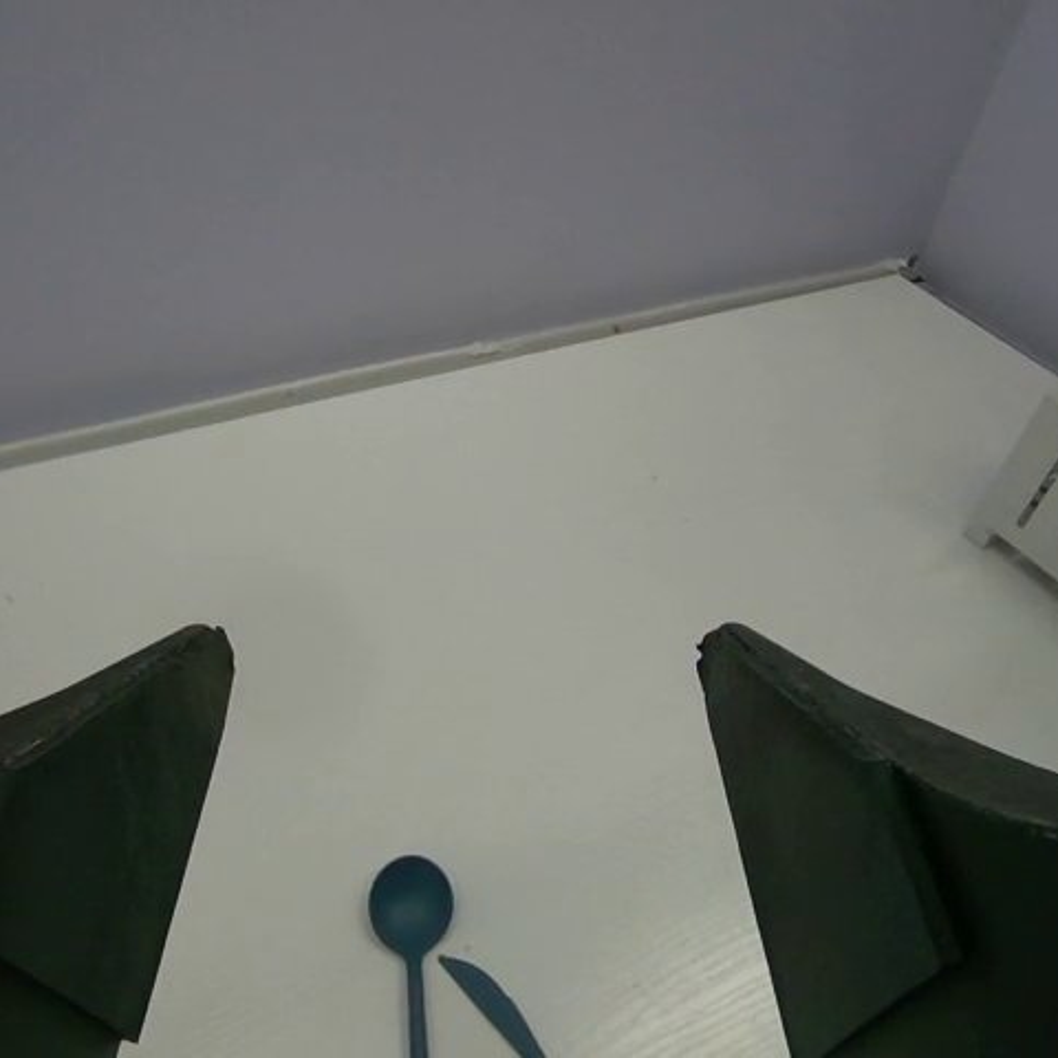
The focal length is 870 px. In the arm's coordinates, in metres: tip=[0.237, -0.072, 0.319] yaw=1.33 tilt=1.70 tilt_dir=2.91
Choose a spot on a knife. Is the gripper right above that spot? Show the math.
Knife: pixel (474, 981)
Going straight down, the gripper lands: below the picture
Error right in the picture ≈ 0.012 m
Error up in the picture ≈ 0.055 m
Picture right, in the arm's axes = (cos(yaw), sin(yaw)) = (cos(1.33), sin(1.33)) = (0.238, 0.971)
Picture up, in the arm's axes = (-sin(yaw), cos(yaw)) = (-0.971, 0.238)
Move = error right · picture right + error up · picture up = 0.012 · (0.238, 0.971) + 0.055 · (-0.971, 0.238) = (-0.051, 0.025) m
New position = tip + move = (0.237, -0.072) + (-0.051, 0.025) = (0.186, -0.047) m
Length of the move = √((-0.051)² + 0.025²) = 0.057 m
Lined up (within 0.02 m)? 0.057 ≥ 0.02, so no
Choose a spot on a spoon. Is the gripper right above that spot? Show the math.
Spoon: pixel (411, 893)
Going straight down, the gripper lands: below the picture
Error right in the picture ≈ -0.021 m
Error up in the picture ≈ 0.093 m
Picture right, in the arm's axes = (cos(yaw), sin(yaw)) = (cos(1.33), sin(1.33)) = (0.238, 0.971)
Picture up, in the arm's axes = (-sin(yaw), cos(yaw)) = (-0.971, 0.238)
Move = error right · picture right + error up · picture up = -0.021 · (0.238, 0.971) + 0.093 · (-0.971, 0.238) = (-0.095, 0.002) m
New position = tip + move = (0.237, -0.072) + (-0.095, 0.002) = (0.142, -0.070) m
Length of the move = √((-0.095)² + 0.002²) = 0.095 m
Lined up (within 0.02 m)? 0.095 ≥ 0.02, so no
